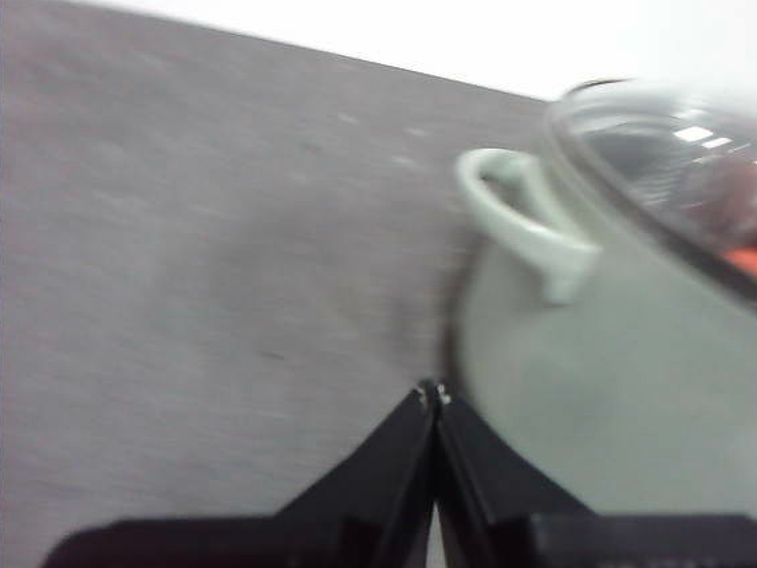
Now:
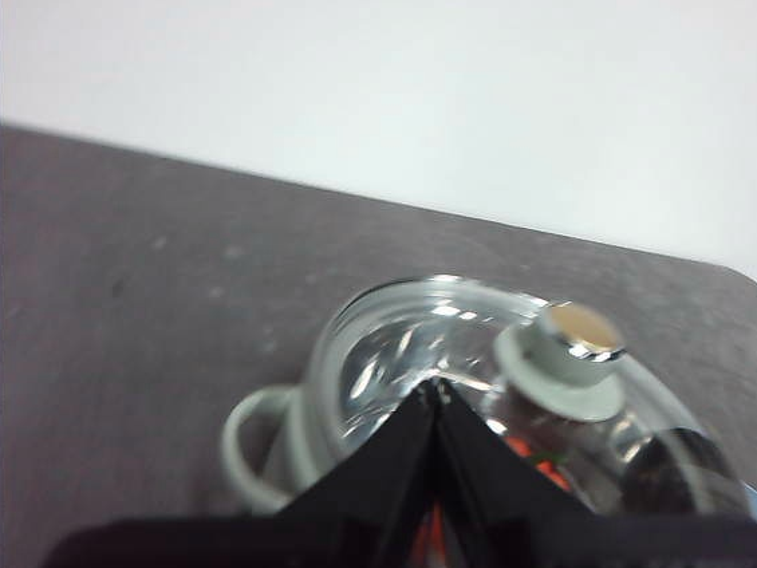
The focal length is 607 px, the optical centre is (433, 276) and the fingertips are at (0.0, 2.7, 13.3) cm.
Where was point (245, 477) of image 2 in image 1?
[504, 209]
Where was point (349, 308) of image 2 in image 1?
[569, 100]
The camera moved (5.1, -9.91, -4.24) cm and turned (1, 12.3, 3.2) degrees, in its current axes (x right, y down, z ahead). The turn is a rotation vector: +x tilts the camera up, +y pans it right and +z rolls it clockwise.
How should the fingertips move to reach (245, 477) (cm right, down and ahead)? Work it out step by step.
In image 1: (504, 209)
Lens distortion: small
Corrected for the turn = (504, 209) rotated by (-1, -12.3, -3.2) degrees = (370, 220)
Shift in y = 220 − 477 = -257 px
Pixels from centre = 220 − 276 = -56 px
Depth = (focal length × move down − pixels from centre × move ahead) / shift = (607 × (-9.91) − (-56) × (-4.24)) / (-257) = (-6015.37 − 237.44) / (-257) = -6252.81 / (-257) = 24.3 cm
Right of the camera = (x − centre x) × depth / focal length = (245 − 433) × 24.3 / 607 = -7.5 cm
Down from the camera = (y − centre y) × depth / focal length = (477 − 276) × 24.3 / 607 = 8.0 cm
From the fingertips = (right, down, depth) − fingertips = (-7.5, 8.0, 24.3) − (0.0, 2.7, 13.3) = (-7.5, 5.3, 11.0) cm
Between the fingers? no
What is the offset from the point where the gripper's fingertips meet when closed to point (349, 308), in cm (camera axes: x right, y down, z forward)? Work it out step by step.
In image 1: (569, 100)
Lens distortion: small
Corrected for the turn = (569, 100) rotated by (-1, -12.3, -3.2) degrees = (427, 112)
Shift in y = 112 − 308 = -196 px
Pixels from centre = 112 − 276 = -164 px
Depth = (focal length × move down − pixels from centre × move ahead) / shift = (607 × (-9.91) − (-164) × (-4.24)) / (-196) = (-6015.37 − 695.36) / (-196) = -6710.73 / (-196) = 34.2 cm
Right of the camera = (x − centre x) × depth / focal length = (349 − 433) × 34.2 / 607 = -4.7 cm
Down from the camera = (y − centre y) × depth / focal length = (308 − 276) × 34.2 / 607 = 1.8 cm
From the fingertips = (right, down, depth) − fingertips = (-4.7, 1.8, 34.2) − (0.0, 2.7, 13.3) = (-4.7, -0.9, 20.9) cm
Between the fingers? no
